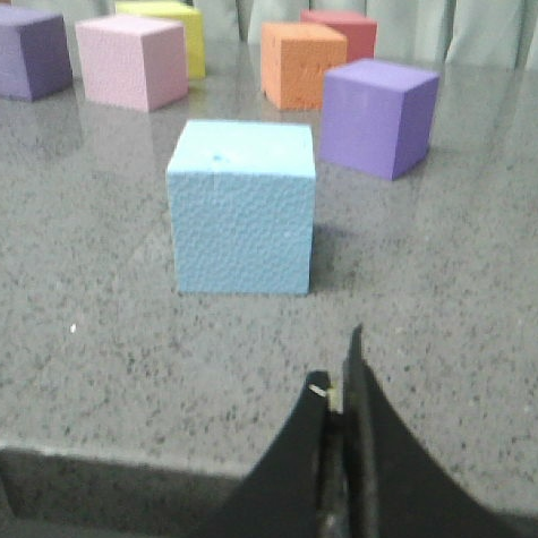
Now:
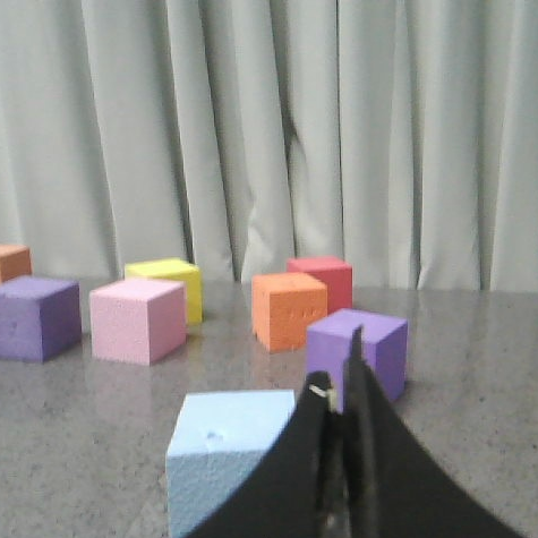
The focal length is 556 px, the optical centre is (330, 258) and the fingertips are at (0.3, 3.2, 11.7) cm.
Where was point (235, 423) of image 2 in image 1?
[243, 150]
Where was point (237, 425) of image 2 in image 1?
[246, 152]
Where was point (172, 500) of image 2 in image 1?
[176, 221]
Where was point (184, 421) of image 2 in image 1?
[185, 143]
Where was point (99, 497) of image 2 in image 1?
[99, 225]
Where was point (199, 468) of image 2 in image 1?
[205, 189]
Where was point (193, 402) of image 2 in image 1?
[195, 127]
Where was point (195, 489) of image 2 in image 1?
[200, 211]
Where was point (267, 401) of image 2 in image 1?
[279, 134]
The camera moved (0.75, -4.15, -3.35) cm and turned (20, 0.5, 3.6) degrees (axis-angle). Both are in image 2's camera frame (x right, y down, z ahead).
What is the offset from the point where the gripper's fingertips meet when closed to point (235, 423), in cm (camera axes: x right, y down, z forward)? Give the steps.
In image 1: (243, 150)
Lens distortion: small
Corrected for the turn = (243, 150) rotated by (-20, -0.5, -3.6) degrees = (238, 352)
Disparity in y = 352 - 423 = -71 px
Pixels from centre = 352 - 258 = 94 px
Depth = (focal length * move down - pixels from centre * move ahead) / disparity = (556 * (-4.15) - 94 * (-3.35)) / (-71) = (-2307.4 - (-314.9)) / (-71) = -1992.5 / (-71) = 28.1 cm
Right of the camera = (x - centre x) * depth / focal length = (235 - 330) * 28.1 / 556 = -4.8 cm
Down from the camera = (y - centre y) * depth / focal length = (423 - 258) * 28.1 / 556 = 8.3 cm
From the fingertips = (right, down, depth) - fingertips = (-4.8, 8.3, 28.1) - (0.3, 3.2, 11.7) = (-5.1, 5.1, 16.4) cm
Would the fingertips close on that exact spot? no
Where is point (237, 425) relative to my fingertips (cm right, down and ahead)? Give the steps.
In image 1: (246, 152)
Lens distortion: small
Corrected for the turn = (246, 152) rotated by (-20, -0.5, -3.6) degrees = (241, 354)
Disparity in y = 354 - 425 = -71 px
Pixels from centre = 354 - 258 = 96 px
Depth = (focal length * move down - pixels from centre * move ahead) / disparity = (556 * (-4.15) - 96 * (-3.35)) / (-71) = (-2307.4 - (-321.6)) / (-71) = -1985.8 / (-71) = 28.0 cm
Right of the camera = (x - centre x) * depth / focal length = (237 - 330) * 28.0 / 556 = -4.7 cm
Down from the camera = (y - centre y) * depth / focal length = (425 - 258) * 28.0 / 556 = 8.4 cm
From the fingertips = (right, down, depth) - fingertips = (-4.7, 8.4, 28.0) - (0.3, 3.2, 11.7) = (-5.0, 5.2, 16.3) cm
Would the fingertips close on that exact spot? no
